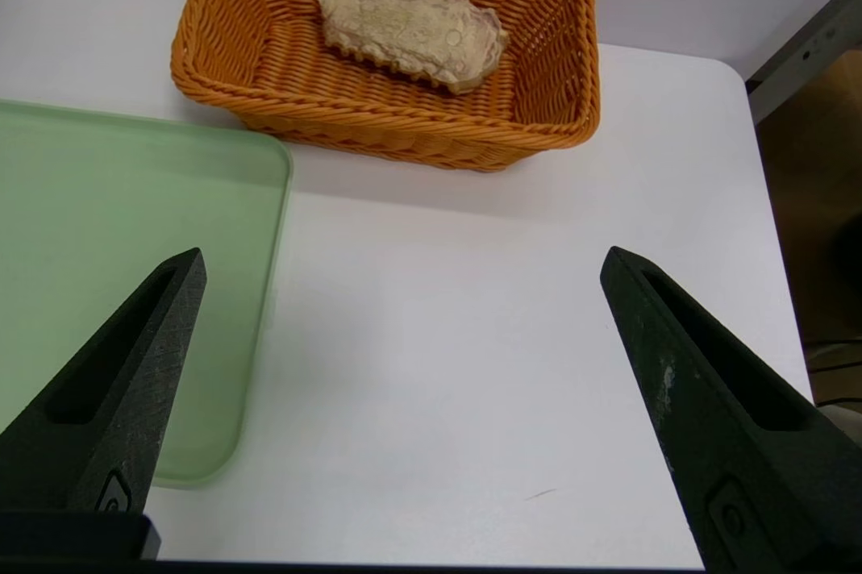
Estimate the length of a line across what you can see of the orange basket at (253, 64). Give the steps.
Real size ≈ 29.2 cm
Edge pixels: (175, 82), (597, 82)
Size in the image = 597 - 175 = 422 px
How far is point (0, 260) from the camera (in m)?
0.38
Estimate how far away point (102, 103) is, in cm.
43.9
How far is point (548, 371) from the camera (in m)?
0.37
